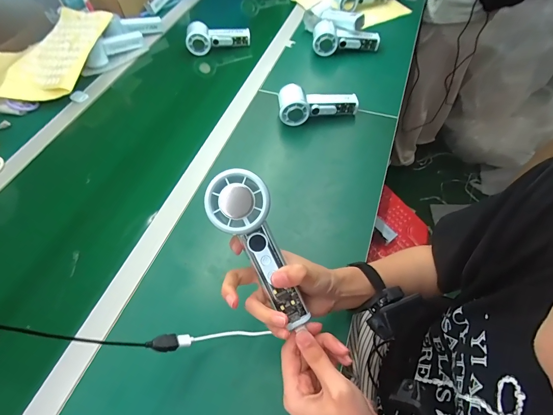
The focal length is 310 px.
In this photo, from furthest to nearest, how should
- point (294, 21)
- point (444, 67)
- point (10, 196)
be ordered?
point (444, 67) → point (294, 21) → point (10, 196)

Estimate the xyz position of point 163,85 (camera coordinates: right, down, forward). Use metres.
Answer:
(-0.324, -0.351, 0.906)

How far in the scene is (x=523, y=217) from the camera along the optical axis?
247 mm

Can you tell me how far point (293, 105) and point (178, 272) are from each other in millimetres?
357

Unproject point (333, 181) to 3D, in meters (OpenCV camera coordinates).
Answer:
(0.098, -0.045, 0.541)

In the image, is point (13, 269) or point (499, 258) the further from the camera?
point (13, 269)

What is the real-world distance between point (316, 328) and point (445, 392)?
20.2 cm

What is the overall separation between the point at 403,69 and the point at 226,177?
30.47 inches

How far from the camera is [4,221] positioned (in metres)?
0.701

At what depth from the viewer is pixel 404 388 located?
1.010ft

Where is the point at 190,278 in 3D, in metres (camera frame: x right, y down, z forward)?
(-0.123, 0.102, 0.452)

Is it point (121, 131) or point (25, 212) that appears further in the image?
point (121, 131)

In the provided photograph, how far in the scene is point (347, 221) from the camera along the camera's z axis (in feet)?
1.694

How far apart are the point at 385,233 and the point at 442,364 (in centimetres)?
42.5

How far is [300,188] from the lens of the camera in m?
0.531

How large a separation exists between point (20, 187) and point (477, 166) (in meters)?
1.725

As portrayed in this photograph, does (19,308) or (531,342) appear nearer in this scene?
(531,342)

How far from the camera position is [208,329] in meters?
0.437

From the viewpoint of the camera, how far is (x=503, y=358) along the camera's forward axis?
0.841 feet

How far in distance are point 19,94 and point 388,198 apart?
0.923m

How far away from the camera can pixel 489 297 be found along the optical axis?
28.5 cm

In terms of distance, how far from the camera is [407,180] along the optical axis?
1.459m

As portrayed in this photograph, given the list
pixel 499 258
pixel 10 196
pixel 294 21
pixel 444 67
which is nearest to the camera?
pixel 499 258
